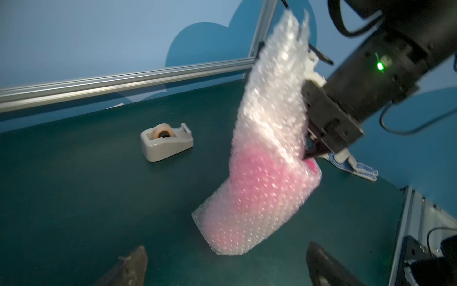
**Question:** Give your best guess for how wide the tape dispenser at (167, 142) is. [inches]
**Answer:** Roughly 2.7 inches.

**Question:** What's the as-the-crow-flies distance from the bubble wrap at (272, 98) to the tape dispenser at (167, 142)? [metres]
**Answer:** Roughly 0.267 metres.

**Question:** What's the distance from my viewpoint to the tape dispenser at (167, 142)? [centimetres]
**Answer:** Roughly 33.8 centimetres.

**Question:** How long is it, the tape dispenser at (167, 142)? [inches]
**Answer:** Roughly 4.2 inches.

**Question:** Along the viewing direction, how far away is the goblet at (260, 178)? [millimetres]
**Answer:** Roughly 141 millimetres.

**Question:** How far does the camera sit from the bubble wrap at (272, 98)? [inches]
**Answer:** Roughly 5.0 inches.

